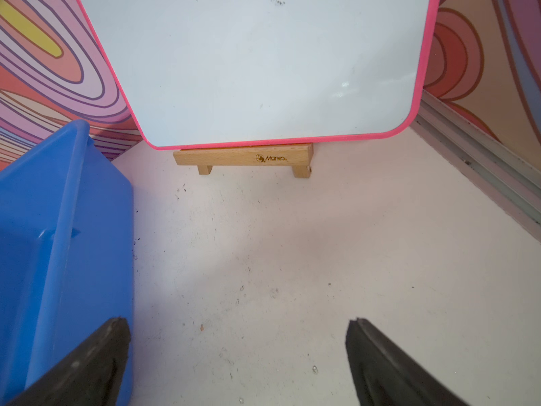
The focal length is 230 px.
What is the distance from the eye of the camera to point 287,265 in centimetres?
26.5

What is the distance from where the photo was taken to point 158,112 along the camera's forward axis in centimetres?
30.0

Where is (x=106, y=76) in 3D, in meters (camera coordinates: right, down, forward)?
(-0.310, -0.223, 0.393)

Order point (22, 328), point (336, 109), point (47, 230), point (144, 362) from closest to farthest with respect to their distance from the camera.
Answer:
point (336, 109) < point (144, 362) < point (22, 328) < point (47, 230)

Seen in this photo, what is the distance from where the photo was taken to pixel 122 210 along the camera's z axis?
1.127 feet

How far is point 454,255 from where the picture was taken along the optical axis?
0.230 m

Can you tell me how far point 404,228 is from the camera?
0.822 ft

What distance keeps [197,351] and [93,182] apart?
252mm

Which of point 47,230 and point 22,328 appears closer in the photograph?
point 22,328

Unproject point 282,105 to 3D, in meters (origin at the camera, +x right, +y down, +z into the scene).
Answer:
(0.011, -0.097, 0.246)

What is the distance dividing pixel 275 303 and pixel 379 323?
0.098 metres

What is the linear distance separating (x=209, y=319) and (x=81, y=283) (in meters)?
0.143

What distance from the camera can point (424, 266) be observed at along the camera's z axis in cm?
23.2

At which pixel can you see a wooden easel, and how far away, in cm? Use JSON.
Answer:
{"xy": [243, 157], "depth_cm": 28.0}

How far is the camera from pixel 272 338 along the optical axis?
237 mm

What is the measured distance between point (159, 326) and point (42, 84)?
45.1 cm

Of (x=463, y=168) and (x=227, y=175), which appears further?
(x=227, y=175)

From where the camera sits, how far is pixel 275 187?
315 millimetres
